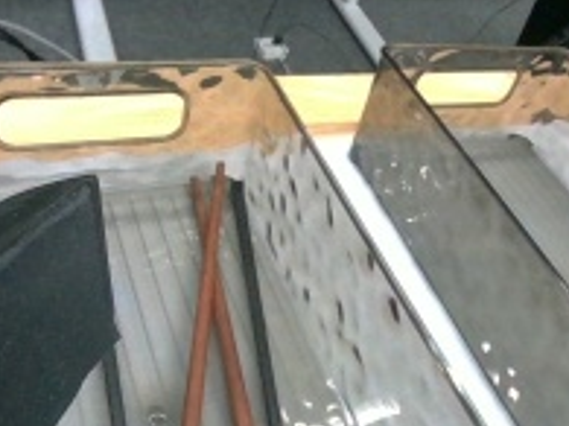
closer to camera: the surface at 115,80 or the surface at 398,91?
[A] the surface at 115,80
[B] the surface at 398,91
[A]
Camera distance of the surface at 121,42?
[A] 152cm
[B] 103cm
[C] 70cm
[A]
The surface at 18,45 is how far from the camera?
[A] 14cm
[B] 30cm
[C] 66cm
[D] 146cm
[D]
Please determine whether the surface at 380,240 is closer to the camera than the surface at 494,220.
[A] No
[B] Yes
[A]
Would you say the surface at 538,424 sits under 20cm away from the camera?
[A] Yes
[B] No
[B]
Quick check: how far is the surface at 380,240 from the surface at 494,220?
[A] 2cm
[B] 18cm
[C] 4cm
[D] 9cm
[D]
